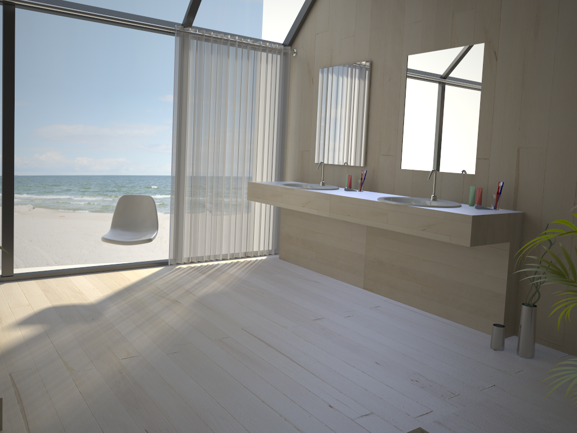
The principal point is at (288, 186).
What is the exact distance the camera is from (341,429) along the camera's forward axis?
1.96 metres

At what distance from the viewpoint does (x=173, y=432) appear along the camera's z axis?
6.21ft

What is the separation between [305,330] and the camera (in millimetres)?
3027

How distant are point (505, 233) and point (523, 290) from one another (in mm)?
404

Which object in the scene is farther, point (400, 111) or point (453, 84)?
point (400, 111)

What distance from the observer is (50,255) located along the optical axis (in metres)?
13.4

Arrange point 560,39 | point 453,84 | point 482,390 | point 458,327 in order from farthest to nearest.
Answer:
1. point 453,84
2. point 458,327
3. point 560,39
4. point 482,390

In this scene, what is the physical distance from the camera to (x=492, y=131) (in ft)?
10.6

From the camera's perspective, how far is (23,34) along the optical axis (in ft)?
41.5

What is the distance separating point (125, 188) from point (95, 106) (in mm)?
2372

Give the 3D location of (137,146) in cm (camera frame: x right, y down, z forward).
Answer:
(-426, -114, 1410)

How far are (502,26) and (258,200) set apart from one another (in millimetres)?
2428

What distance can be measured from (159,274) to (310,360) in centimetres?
198

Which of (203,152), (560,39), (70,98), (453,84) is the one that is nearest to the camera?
(560,39)

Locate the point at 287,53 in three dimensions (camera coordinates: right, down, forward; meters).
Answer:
(-0.01, -1.31, 4.92)

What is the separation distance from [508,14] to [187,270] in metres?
3.15

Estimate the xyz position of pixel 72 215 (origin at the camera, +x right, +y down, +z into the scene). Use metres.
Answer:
(-5.87, 0.79, 13.56)

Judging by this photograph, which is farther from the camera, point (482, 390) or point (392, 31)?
point (392, 31)

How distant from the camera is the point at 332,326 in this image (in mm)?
3118

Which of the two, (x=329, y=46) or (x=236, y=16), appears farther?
(x=236, y=16)

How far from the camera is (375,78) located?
407cm

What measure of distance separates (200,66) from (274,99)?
0.81 m

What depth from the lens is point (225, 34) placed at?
15.3ft
